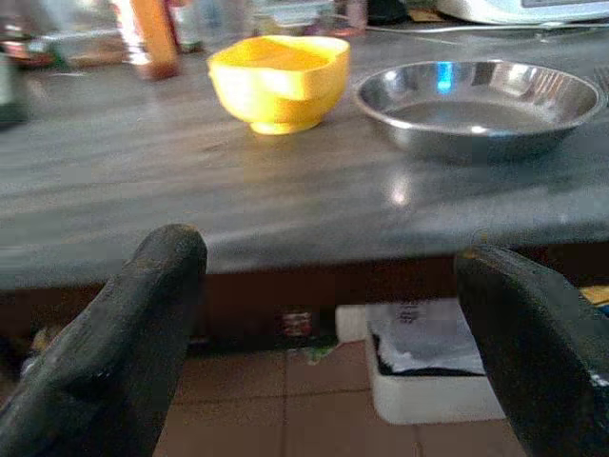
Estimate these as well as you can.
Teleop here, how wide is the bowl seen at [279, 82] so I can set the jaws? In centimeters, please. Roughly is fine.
10 cm
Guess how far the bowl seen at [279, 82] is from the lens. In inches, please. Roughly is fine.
10 in
